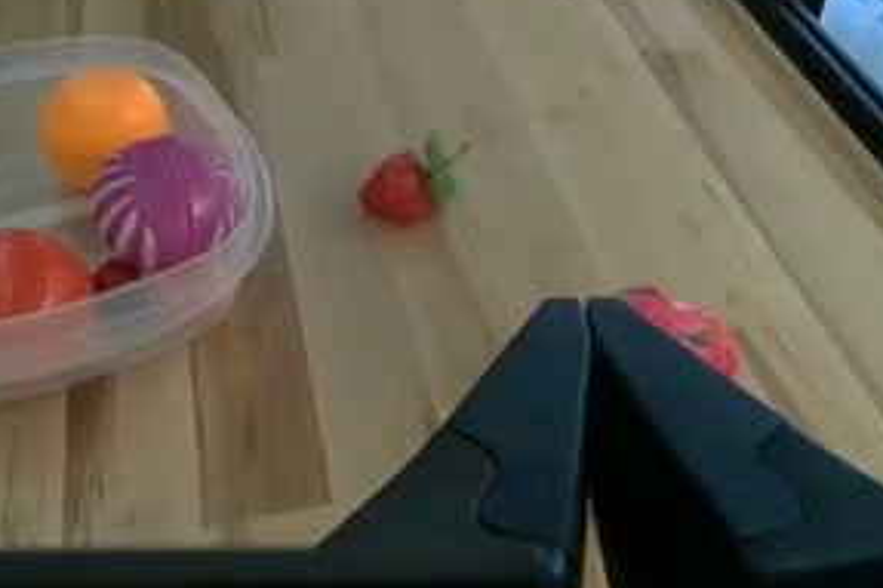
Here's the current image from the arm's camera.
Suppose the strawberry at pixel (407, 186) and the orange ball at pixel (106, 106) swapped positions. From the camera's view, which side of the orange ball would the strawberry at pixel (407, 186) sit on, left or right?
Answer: Left
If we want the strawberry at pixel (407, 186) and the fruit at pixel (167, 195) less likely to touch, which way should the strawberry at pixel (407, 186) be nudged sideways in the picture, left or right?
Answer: Right
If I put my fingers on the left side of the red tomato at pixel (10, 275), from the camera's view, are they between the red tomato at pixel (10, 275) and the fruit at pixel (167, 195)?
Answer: No
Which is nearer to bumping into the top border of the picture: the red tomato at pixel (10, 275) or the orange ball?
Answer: The orange ball
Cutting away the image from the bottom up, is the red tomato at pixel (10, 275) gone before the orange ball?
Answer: Yes
